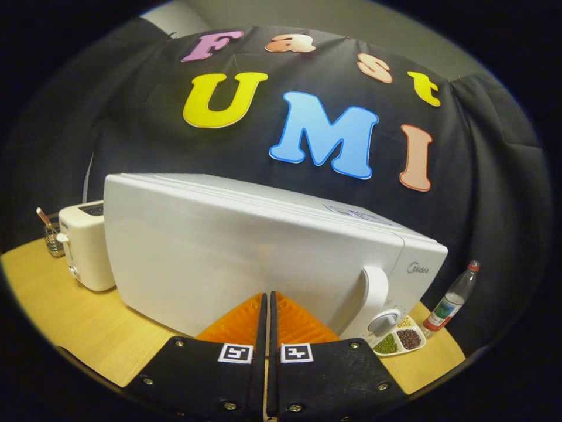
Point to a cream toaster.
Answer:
(84,246)

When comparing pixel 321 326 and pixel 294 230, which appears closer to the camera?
pixel 321 326

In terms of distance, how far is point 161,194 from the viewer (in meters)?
0.138

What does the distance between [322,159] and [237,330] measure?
23.26 inches

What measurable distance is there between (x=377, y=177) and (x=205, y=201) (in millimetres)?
604

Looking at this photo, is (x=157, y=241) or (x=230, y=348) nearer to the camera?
(x=230, y=348)

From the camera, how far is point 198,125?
1.916ft

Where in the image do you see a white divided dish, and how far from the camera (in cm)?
(401, 340), 22.2 cm

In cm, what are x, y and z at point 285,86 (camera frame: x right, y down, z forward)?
(2.3, -53.1, 57.0)

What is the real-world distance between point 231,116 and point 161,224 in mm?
591

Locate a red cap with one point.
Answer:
[474,266]

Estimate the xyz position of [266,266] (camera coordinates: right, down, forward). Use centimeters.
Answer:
(-1.2, 5.1, 14.6)

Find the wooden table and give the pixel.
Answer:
(69,316)

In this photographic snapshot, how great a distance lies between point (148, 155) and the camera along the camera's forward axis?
0.589m

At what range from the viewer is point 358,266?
14.1 cm

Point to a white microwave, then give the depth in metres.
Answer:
[245, 252], 0.144 metres

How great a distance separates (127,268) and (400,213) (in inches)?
29.27

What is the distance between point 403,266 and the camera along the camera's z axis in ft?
0.463

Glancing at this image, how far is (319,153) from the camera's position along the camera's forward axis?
0.587 metres

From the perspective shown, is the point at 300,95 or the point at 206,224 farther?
the point at 300,95

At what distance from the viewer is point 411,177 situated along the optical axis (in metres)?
0.576

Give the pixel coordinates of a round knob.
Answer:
[384, 321]

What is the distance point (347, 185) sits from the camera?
59.3cm
